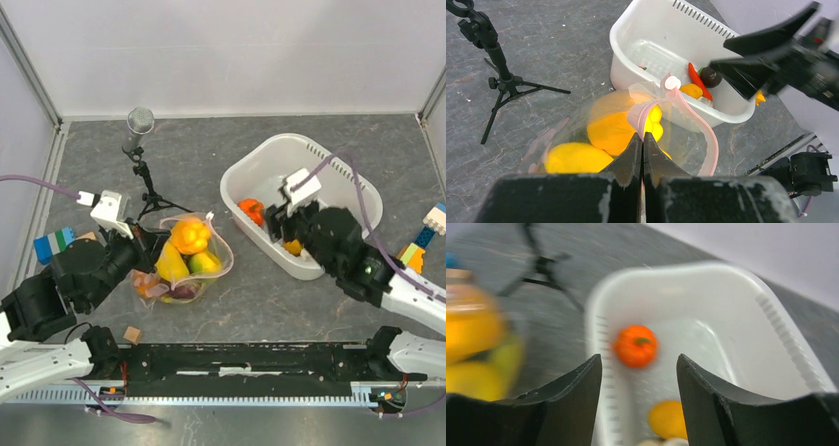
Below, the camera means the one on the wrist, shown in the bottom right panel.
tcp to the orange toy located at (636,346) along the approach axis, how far 125 mm
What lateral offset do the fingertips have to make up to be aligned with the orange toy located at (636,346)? left: 8 mm
